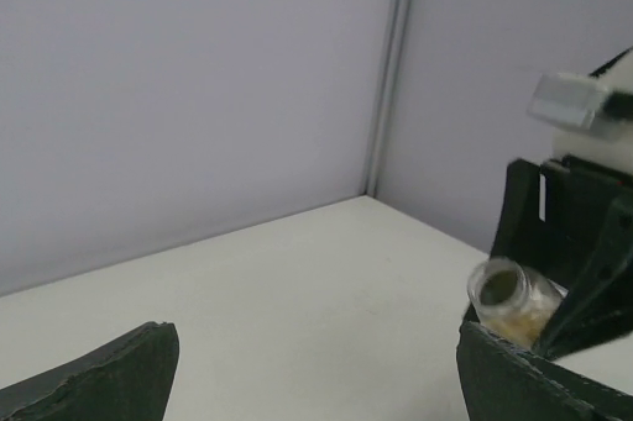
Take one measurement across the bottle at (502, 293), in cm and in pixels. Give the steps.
True span ≈ 5.3 cm
Endpoints: (472, 274), (546, 321)
Span in the image = √((546 − 472)² + (321 − 274)²) = 88 px
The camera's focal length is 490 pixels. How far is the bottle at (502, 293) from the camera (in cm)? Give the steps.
Distance from the camera = focal length × true span ÷ span in the image = 490 × 5.3 ÷ 88 = 29.5 cm
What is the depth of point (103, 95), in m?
0.58
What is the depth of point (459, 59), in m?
0.80
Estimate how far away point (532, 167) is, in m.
0.31
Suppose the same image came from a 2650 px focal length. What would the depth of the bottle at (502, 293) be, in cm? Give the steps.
Distance from the camera = focal length × true span ÷ span in the image = 2650 × 5.3 ÷ 88 = 159.6 cm
